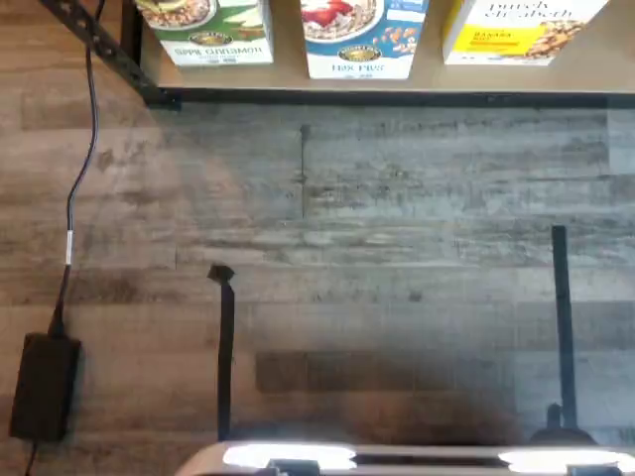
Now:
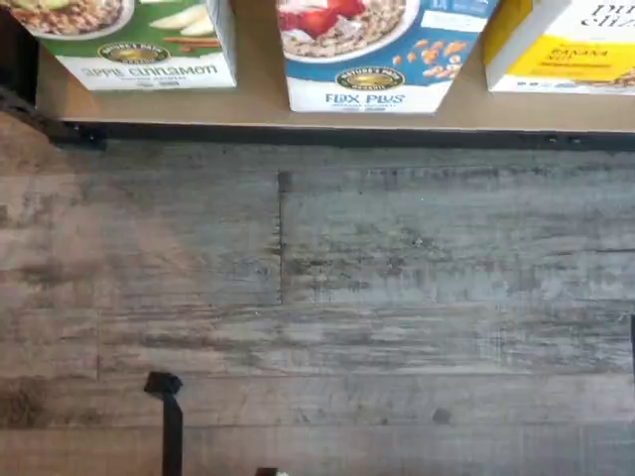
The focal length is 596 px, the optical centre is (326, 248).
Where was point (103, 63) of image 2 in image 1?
[190, 46]
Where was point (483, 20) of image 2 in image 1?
[423, 14]
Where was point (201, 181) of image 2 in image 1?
[247, 132]
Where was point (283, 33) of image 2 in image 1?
[304, 23]
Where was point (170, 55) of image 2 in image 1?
[233, 39]
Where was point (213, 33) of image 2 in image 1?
[261, 25]
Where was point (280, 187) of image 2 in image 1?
[302, 136]
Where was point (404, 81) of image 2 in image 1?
[381, 55]
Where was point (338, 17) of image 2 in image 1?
[337, 13]
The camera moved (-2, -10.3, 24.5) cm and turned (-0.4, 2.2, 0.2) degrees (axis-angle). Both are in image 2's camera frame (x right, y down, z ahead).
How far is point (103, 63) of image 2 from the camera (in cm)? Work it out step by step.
In image 1: (190, 46)
Lens distortion: small
With the camera's turn undone = (190, 46) rotated by (0.4, -2.2, -0.2) degrees = (165, 40)
Parallax in x = 165 - 103 = 62 px
Pixels from centre = 165 - 326 = -161 px
Depth = (focal length * move right - pixels from centre * move ahead) / parallax = (596 * (-2) - (-161) * 24.5) / 62 = (-1192 - (-3944.5)) / 62 = 2752.5 / 62 = 44.4 cm
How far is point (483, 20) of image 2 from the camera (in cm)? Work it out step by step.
In image 1: (423, 14)
Lens distortion: small
With the camera's turn undone = (423, 14) rotated by (0.4, -2.2, -0.2) degrees = (399, 10)
Parallax in x = 399 - 483 = -84 px
Pixels from centre = 399 - 326 = 73 px
Depth = (focal length * move right - pixels from centre * move ahead) / parallax = (596 * (-2) - 73 * 24.5) / (-84) = (-1192 - 1788.5) / (-84) = -2980.5 / (-84) = 35.5 cm
